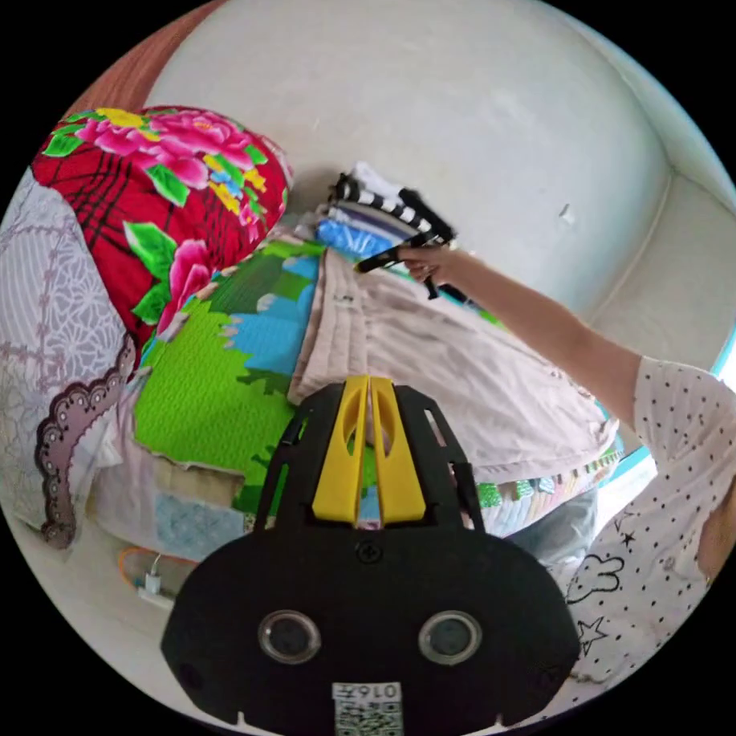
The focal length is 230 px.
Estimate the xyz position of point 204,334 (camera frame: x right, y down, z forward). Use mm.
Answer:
(-193, -40, 225)

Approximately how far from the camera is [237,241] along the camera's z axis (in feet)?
1.05

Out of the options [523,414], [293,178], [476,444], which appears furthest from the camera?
[293,178]

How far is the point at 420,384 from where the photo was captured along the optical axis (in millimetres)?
320

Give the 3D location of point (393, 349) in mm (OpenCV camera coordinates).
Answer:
(41, -30, 357)

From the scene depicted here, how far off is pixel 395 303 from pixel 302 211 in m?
0.77

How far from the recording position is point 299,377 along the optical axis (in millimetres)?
250

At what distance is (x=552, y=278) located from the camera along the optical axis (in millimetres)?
1215

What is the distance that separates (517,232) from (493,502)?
4.650ft

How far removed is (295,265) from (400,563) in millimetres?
540

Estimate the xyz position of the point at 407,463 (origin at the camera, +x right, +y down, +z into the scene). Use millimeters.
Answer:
(14, 33, 74)

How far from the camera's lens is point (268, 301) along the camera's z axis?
32.4 cm

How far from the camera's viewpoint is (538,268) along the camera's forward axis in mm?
1167

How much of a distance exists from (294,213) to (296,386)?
983 mm

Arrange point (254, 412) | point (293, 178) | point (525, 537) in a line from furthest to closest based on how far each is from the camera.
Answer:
point (293, 178) > point (525, 537) > point (254, 412)

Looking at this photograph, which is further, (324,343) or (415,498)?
(324,343)

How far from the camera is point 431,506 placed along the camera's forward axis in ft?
0.20

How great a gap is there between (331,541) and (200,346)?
25.3 centimetres

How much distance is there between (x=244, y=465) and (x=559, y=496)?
57.4cm

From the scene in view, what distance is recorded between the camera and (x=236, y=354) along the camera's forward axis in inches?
9.06

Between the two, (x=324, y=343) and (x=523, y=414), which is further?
(x=523, y=414)

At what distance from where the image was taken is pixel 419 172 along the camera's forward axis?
800 millimetres
